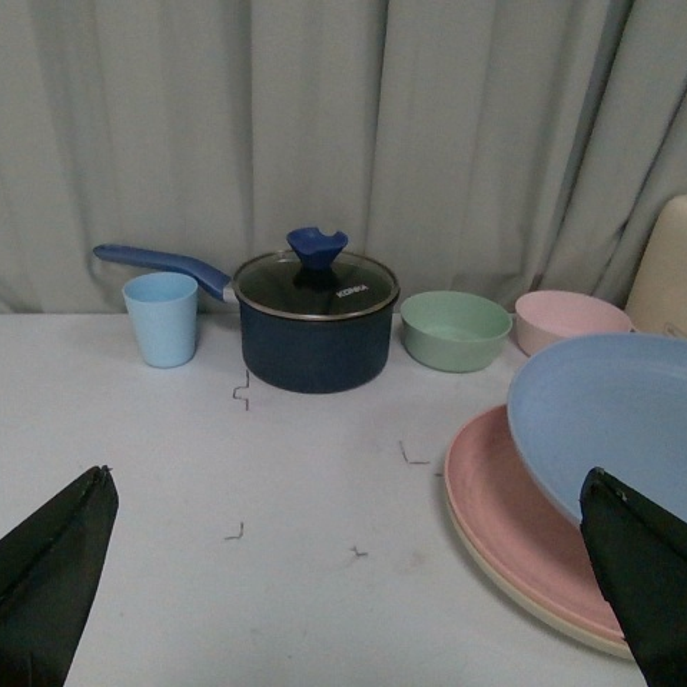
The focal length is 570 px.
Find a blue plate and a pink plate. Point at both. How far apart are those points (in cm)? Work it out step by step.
Blue plate: pixel (643, 407), depth ≈ 42.4 cm
Pink plate: pixel (524, 544), depth ≈ 39.6 cm
Difference in the image plane ≈ 13.7 cm
Depth difference = 42.4 - 39.6 = 2.8 cm
Straight-line distance = √(difference in the image plane² + depth difference²) = √(13.7² + 2.8²) = 14.0 cm
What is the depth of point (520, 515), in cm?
41.9
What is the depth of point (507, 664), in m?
0.332
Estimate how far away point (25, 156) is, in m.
0.585
